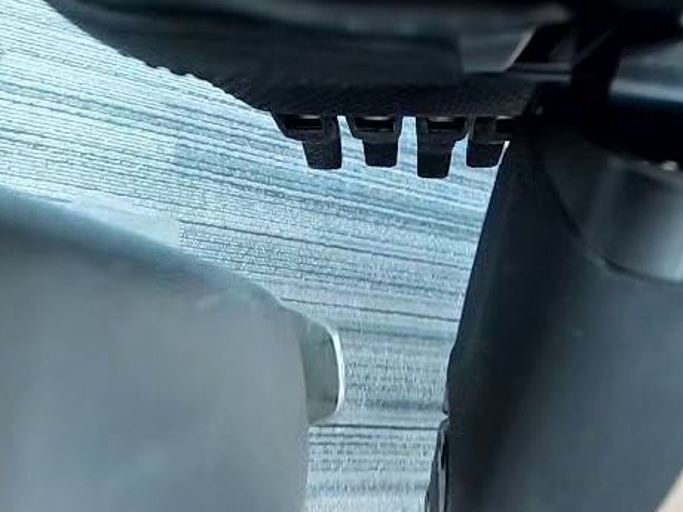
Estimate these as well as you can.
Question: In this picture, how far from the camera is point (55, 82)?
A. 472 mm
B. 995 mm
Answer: A

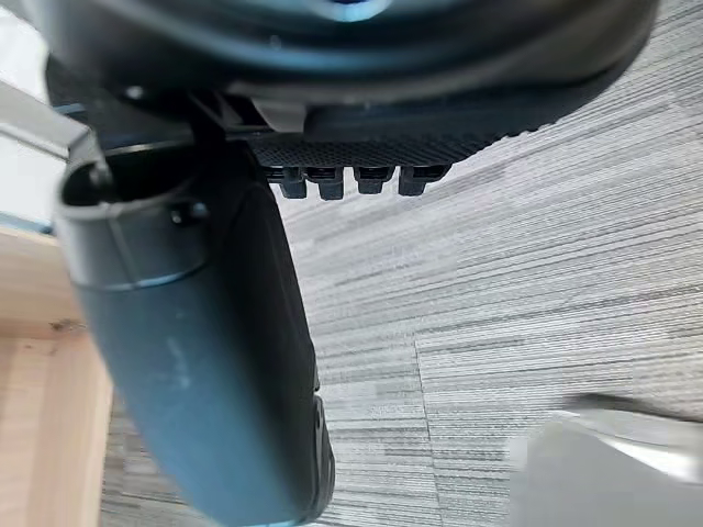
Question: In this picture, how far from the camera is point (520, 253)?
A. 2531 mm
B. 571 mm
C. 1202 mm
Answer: B

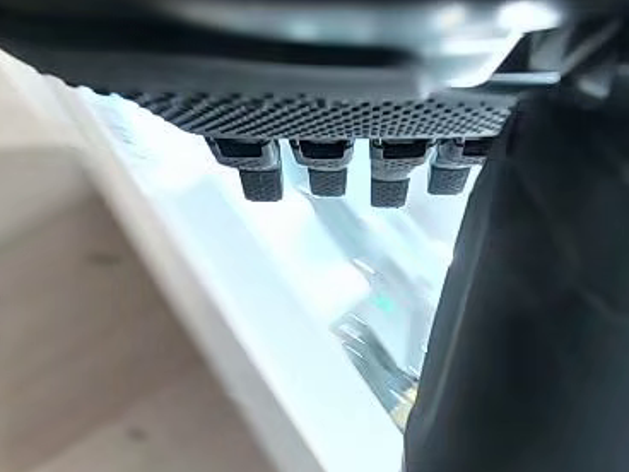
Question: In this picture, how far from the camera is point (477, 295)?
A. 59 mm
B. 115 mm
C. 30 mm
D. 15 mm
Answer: A

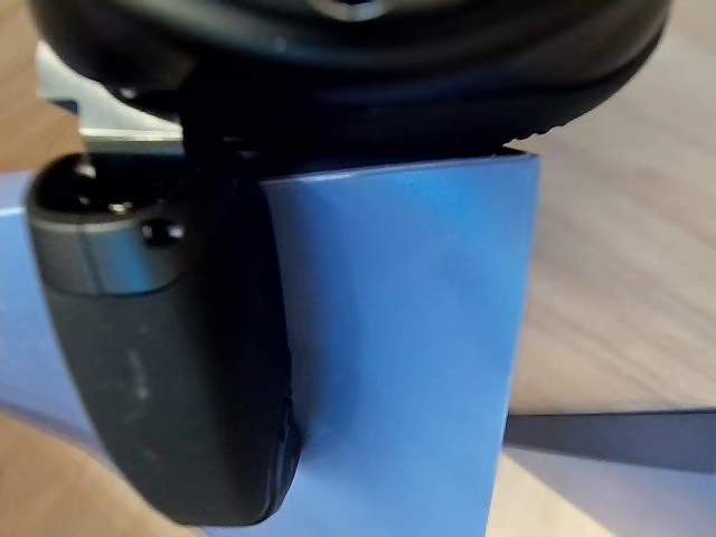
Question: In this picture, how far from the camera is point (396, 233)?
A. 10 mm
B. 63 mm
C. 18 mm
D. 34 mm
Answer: B

